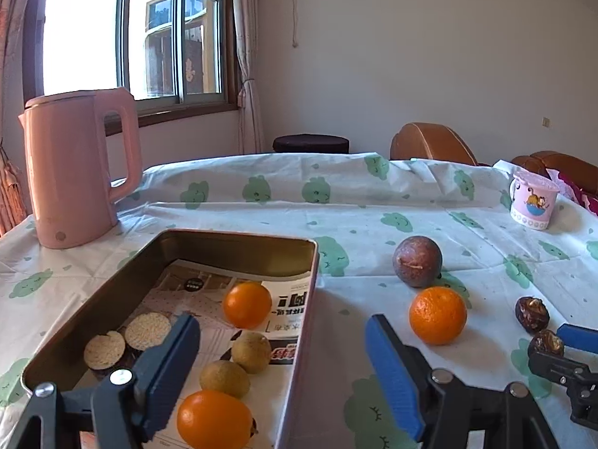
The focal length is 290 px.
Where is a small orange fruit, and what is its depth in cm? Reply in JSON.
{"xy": [246, 304], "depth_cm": 19.9}
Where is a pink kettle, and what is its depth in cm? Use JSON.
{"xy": [74, 196], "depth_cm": 31.1}
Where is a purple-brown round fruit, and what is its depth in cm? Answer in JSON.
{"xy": [418, 259], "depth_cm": 23.0}
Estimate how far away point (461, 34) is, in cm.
161.2
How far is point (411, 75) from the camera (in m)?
1.962
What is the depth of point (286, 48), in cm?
213.6
